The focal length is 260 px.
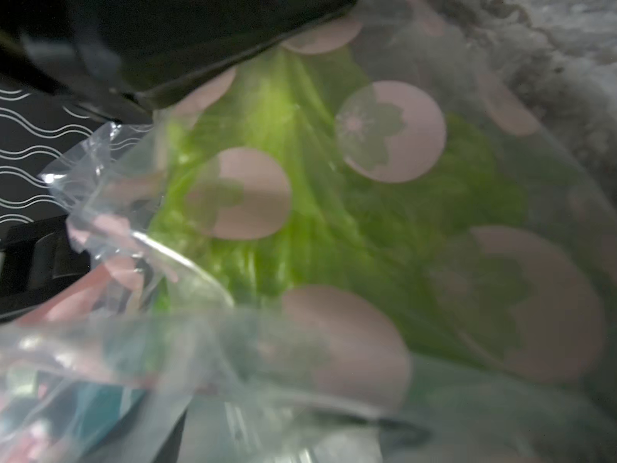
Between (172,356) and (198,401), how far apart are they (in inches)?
8.43

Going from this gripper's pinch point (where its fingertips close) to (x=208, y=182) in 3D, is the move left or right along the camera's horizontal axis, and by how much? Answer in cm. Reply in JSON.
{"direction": "left", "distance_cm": 1.7}

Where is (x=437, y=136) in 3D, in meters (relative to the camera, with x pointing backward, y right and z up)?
(-0.069, 0.032, 0.023)

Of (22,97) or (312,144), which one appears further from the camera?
(22,97)

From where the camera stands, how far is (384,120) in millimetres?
68

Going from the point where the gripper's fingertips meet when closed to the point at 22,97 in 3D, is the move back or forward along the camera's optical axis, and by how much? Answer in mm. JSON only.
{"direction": "forward", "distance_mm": 204}

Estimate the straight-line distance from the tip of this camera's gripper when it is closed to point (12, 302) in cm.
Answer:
18.8

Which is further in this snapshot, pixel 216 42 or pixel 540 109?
pixel 540 109

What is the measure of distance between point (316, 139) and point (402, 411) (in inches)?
2.49

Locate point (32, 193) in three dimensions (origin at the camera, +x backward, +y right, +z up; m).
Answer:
(-0.369, -0.443, 0.056)

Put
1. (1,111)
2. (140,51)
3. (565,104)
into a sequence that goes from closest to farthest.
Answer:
(140,51) → (565,104) → (1,111)

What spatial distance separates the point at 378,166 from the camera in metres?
0.067

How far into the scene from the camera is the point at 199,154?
0.068 m

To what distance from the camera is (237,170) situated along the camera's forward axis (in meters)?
0.067

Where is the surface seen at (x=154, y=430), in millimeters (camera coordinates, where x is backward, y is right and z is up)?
(-66, -42, -50)

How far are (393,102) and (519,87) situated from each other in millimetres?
49

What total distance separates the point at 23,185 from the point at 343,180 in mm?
540

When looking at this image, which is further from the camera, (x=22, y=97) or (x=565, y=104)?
(x=22, y=97)

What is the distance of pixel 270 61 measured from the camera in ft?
0.236

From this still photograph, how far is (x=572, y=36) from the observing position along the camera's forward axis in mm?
80

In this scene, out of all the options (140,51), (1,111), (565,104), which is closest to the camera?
(140,51)

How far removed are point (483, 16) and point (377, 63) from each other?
0.179 ft

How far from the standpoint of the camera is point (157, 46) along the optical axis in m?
0.057

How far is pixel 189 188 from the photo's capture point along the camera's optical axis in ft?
0.218

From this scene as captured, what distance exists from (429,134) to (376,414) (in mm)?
66

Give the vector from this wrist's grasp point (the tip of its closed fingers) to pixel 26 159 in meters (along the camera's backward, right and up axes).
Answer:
(-0.244, -0.410, 0.149)

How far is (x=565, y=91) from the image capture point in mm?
81
